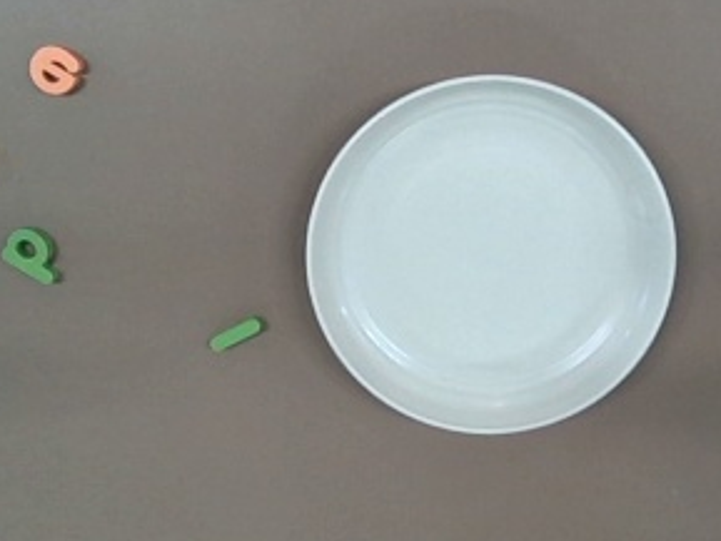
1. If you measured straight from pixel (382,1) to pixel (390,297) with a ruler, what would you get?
6.4 inches.
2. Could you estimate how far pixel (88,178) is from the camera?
21.7 inches.
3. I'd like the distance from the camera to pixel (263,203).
21.5 inches.
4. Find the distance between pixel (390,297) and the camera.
21.5 inches.
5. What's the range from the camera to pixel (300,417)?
22.6 inches.
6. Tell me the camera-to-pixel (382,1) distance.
20.1 inches.
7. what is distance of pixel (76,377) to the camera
23.0 inches.
